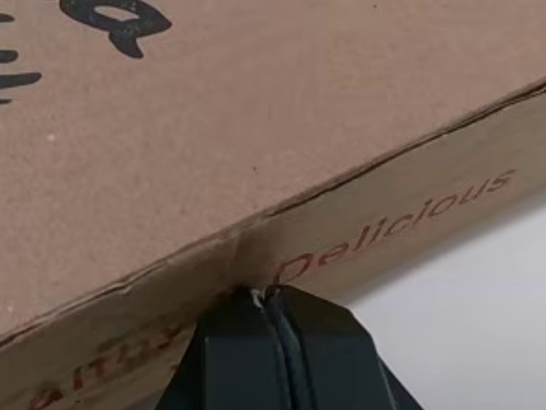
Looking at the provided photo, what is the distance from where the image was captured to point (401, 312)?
0.133 meters

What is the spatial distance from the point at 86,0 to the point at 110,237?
0.132 feet

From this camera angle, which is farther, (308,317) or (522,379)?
(522,379)

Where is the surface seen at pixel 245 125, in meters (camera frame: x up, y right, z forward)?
(0.010, -0.004, 0.093)

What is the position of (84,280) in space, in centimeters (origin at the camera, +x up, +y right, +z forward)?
(-0.8, -2.0, 7.6)

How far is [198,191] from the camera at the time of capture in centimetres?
8.5

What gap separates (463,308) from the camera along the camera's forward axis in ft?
0.442

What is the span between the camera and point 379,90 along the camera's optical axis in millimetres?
100

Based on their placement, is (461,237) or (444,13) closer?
(444,13)

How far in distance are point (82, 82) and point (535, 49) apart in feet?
0.211

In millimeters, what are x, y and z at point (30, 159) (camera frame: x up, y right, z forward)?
(5, -29, 85)

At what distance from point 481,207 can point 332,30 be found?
5.0 centimetres

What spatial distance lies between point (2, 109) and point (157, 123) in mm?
19

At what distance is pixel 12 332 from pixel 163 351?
3.1 cm

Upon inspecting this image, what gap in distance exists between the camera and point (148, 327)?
8.9cm

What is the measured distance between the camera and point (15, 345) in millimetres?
72

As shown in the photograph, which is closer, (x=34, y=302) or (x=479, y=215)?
(x=34, y=302)

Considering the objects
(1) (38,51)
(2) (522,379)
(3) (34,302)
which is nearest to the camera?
(3) (34,302)

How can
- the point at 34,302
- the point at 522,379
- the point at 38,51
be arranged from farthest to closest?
the point at 522,379 → the point at 38,51 → the point at 34,302

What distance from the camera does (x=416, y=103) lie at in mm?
99

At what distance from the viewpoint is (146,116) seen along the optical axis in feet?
0.299

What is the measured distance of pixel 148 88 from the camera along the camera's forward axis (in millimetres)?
94
